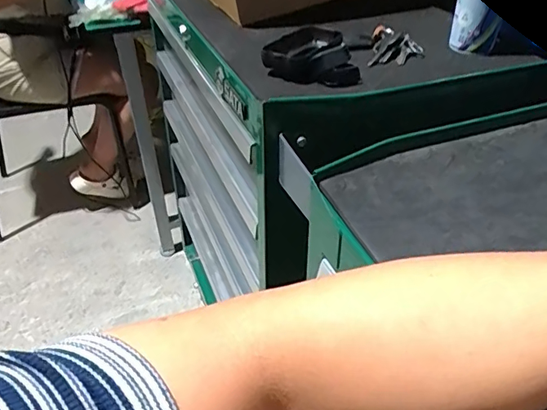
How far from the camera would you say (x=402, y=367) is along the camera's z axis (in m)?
0.20

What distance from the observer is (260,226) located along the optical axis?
1.813ft

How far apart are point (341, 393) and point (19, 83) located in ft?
5.05

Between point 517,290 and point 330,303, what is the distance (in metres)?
0.08

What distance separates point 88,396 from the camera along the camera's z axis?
173 millimetres

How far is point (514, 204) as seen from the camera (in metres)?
0.35

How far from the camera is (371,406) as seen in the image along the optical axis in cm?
20.6

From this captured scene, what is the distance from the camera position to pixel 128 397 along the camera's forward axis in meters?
0.18

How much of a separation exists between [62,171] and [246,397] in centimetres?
175.7

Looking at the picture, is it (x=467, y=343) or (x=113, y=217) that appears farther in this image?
(x=113, y=217)

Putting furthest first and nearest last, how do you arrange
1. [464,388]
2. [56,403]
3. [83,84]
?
[83,84] → [464,388] → [56,403]

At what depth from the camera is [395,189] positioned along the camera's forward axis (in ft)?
1.19

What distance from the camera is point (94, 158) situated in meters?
1.74

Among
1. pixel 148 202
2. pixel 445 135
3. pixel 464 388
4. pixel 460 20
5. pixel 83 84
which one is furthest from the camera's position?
pixel 148 202

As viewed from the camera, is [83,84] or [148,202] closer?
[83,84]

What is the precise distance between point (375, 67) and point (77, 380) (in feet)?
1.54

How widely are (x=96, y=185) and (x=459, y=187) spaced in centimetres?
160.3

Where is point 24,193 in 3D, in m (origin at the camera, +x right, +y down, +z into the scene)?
(-1.003, -0.044, 1.992)

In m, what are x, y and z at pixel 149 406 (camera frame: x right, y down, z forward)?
(-0.045, 0.074, 0.182)

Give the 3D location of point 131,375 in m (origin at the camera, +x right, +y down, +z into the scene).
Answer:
(-0.054, 0.064, 0.187)

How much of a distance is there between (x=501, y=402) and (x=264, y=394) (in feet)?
0.32

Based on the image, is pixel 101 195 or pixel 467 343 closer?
pixel 467 343

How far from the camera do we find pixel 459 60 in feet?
1.89
